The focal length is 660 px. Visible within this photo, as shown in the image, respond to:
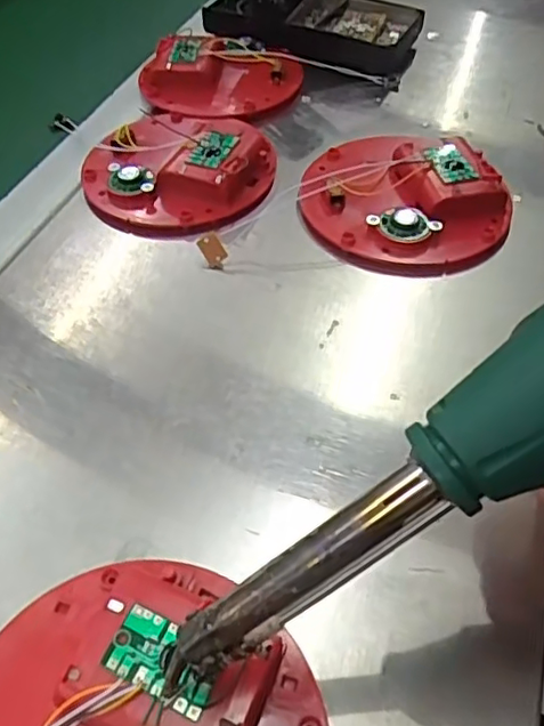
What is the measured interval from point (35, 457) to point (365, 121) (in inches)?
13.06

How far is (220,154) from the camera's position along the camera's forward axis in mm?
399

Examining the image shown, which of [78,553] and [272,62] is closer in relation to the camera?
[78,553]

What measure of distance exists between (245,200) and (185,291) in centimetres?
7.8

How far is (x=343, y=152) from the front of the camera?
424 mm

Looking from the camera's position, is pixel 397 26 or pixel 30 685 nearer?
pixel 30 685

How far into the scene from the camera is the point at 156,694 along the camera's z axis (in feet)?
0.683

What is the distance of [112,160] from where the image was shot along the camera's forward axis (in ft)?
1.346

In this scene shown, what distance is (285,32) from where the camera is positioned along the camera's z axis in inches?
19.72

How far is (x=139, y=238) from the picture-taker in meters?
0.383

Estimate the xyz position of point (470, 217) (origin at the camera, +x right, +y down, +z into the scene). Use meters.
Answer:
(0.112, -0.083, 0.373)

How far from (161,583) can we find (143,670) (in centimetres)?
3.0

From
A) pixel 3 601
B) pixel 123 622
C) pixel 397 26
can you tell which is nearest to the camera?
pixel 123 622

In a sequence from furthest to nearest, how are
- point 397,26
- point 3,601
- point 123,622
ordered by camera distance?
1. point 397,26
2. point 3,601
3. point 123,622

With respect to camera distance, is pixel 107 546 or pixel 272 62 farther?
pixel 272 62

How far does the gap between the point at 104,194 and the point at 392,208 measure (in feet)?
0.569

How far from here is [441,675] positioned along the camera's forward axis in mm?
305

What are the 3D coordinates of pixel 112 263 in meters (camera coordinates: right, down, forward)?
(-0.090, -0.056, 0.365)

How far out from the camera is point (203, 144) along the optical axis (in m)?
0.400

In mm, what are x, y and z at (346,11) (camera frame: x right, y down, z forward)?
(61, -289, 527)

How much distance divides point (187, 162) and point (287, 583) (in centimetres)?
28.0

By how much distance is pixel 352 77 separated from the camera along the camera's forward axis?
490 millimetres

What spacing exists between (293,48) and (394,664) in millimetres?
433
